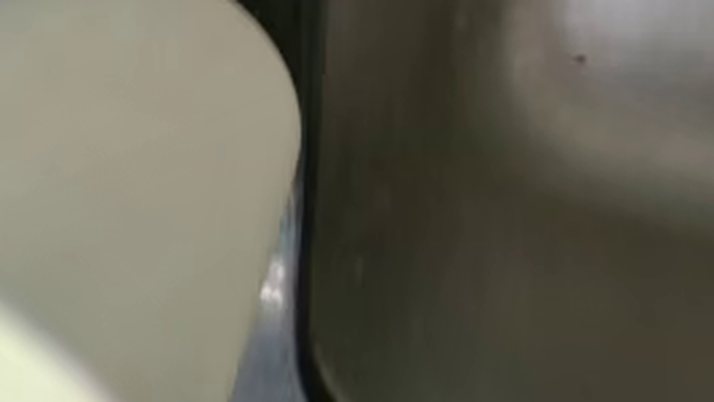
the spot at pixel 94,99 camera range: 11.3 centimetres
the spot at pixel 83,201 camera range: 10.0 centimetres
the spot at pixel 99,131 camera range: 10.9 centimetres
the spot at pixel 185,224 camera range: 11.1 centimetres
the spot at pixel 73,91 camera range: 11.2 centimetres
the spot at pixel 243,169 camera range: 13.0 centimetres
